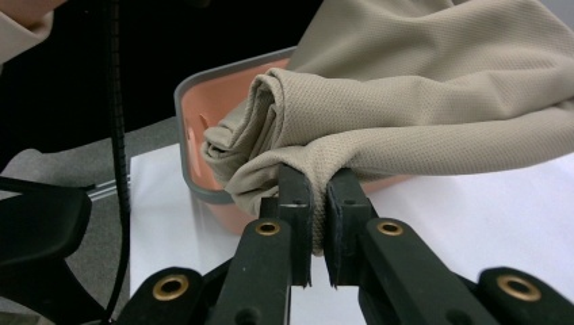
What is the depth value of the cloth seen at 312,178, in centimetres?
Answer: Approx. 9.2 centimeters
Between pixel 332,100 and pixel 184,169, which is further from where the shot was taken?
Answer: Pixel 184,169
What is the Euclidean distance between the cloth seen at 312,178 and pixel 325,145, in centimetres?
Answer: Approx. 1.3 centimeters
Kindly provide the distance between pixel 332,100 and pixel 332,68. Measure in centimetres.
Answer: Approx. 7.3 centimeters
